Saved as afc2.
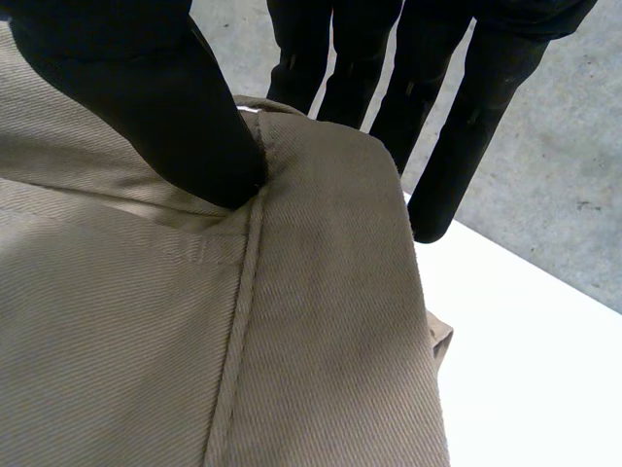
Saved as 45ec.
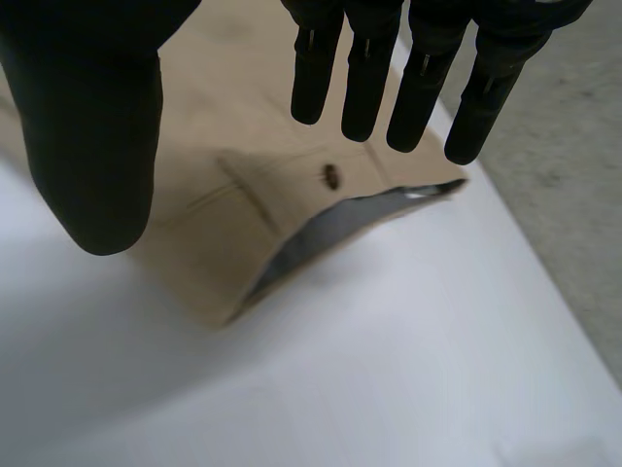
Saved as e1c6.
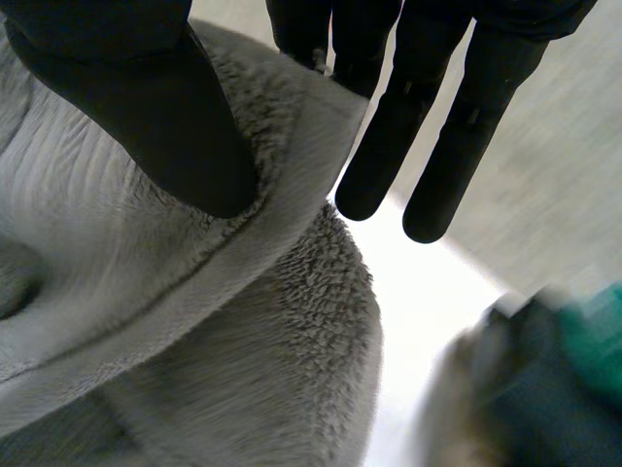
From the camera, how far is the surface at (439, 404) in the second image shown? Roughly 24.6 centimetres from the viewpoint.
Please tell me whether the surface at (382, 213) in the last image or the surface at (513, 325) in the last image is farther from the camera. The farther one is the surface at (382, 213) in the last image.
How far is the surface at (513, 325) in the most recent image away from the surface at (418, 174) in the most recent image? approx 34.4 centimetres
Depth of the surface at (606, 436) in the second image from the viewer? The depth is 39.9 centimetres.
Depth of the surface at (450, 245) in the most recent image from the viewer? The camera is 59.1 centimetres from the surface at (450, 245) in the most recent image.
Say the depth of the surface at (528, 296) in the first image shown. The depth is 43.8 centimetres.
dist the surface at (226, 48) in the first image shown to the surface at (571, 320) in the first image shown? About 65.4 centimetres, straight-line.
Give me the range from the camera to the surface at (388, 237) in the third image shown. It's 49.2 centimetres away.
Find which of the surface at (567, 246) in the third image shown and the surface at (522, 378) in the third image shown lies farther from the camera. The surface at (567, 246) in the third image shown is further.
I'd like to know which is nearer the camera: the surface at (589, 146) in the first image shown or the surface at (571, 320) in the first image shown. The surface at (571, 320) in the first image shown sits closer.
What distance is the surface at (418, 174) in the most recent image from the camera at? Close to 58.3 centimetres.
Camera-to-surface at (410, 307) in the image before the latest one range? The depth is 27.7 centimetres.
